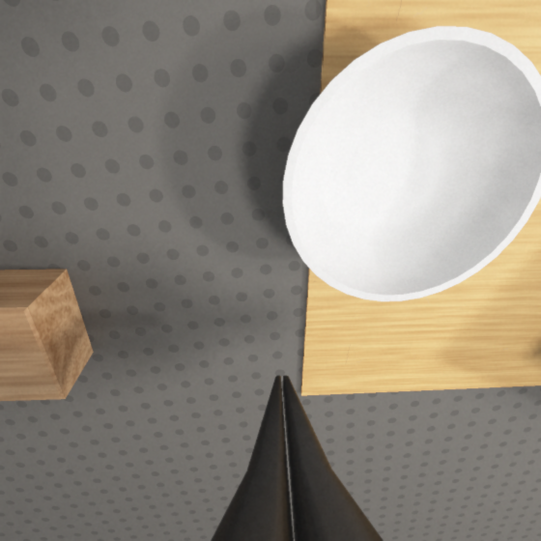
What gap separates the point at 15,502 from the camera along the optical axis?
9.66 inches

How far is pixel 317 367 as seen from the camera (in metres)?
0.192

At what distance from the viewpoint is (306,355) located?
0.613 ft

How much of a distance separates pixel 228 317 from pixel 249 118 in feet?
0.316

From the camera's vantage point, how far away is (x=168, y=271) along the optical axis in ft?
0.523

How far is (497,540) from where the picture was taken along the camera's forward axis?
317 millimetres

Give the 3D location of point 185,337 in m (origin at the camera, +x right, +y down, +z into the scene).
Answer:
(-0.046, 0.036, 0.179)

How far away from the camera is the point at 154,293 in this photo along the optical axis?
165 millimetres

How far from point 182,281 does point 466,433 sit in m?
0.223

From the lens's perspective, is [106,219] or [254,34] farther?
[106,219]

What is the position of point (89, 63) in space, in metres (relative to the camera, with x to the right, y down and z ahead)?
(-0.064, -0.074, 0.118)

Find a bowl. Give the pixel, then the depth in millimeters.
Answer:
(416,164), 134 millimeters

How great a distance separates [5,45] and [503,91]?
16.9cm

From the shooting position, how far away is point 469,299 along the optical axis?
174 mm

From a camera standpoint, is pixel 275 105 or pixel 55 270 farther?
pixel 55 270

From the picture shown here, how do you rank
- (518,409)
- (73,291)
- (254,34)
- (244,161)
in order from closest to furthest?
1. (254,34)
2. (244,161)
3. (73,291)
4. (518,409)

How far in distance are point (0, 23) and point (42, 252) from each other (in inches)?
3.38

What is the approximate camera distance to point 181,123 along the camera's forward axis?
0.128m
